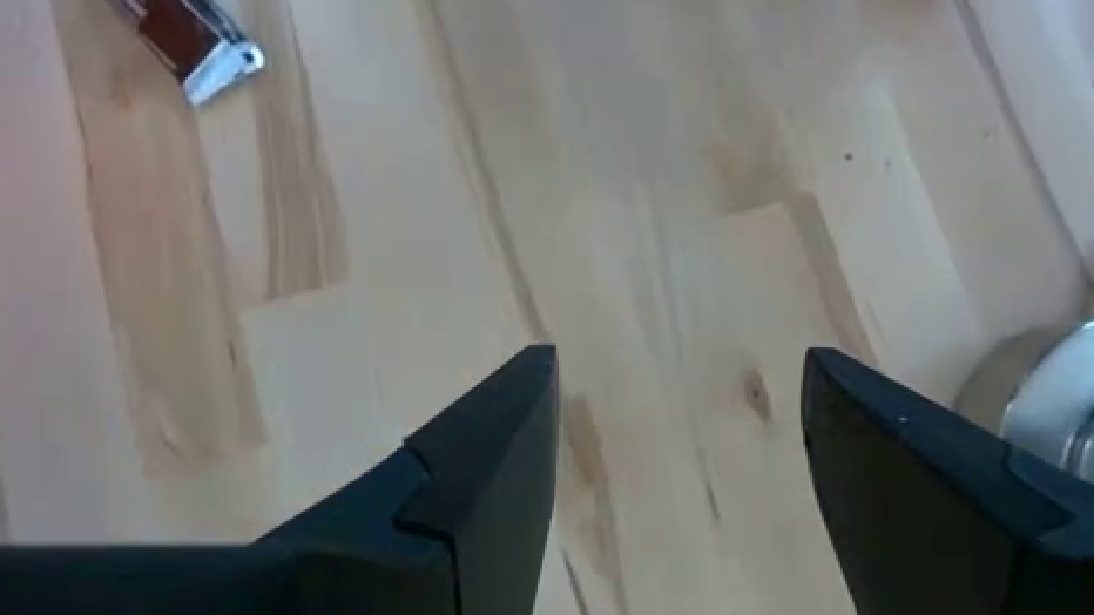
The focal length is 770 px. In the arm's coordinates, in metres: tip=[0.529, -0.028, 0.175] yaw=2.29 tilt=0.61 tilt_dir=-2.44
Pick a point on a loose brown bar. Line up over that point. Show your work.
Loose brown bar: pixel (174, 17)
Where the gripper would land: (649, 434)
Gap right in the image: about -0.179 m
Gap up in the image: about 0.150 m
Image right, in the arm's axes = (cos(yaw), sin(yaw)) = (cos(2.29), sin(2.29)) = (-0.659, 0.752)
Image up, in the arm's axes = (-sin(yaw), cos(yaw)) = (-0.752, -0.659)
Move = gap right * image right + gap up * image up = -0.179 * (-0.659, 0.752) + 0.150 * (-0.752, -0.659) = (0.005, -0.233) m
Target = tip + move = (0.529, -0.028) + (0.005, -0.233) = (0.534, -0.261) m
Distance to move = sqrt(0.005^2 + (-0.233)^2) = 0.233 m
Already lined up (within 0.02 m)? 0.233 >= 0.02, so no
